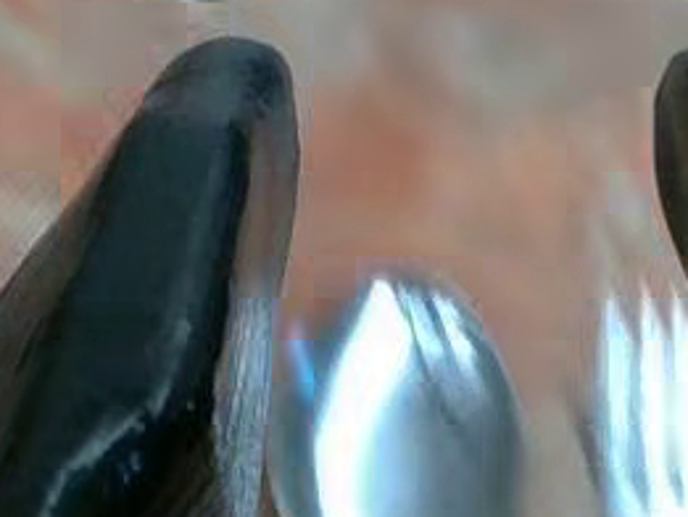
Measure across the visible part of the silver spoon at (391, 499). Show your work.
Actual span ≈ 3.6 cm
Edges: (275, 499), (517, 499)
Span in the image = 517 - 275 = 242 px
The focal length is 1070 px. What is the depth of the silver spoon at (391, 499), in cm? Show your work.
Distance from the camera = focal length × actual span / span in the image = 1070 × 3.6 / 242 = 15.9 cm
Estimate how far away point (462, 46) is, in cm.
27.2
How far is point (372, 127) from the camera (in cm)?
24.3
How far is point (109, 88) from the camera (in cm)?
24.7
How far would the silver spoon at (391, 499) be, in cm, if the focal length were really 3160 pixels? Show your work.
Distance from the camera = focal length × actual span / span in the image = 3160 × 3.6 / 242 = 47.0 cm
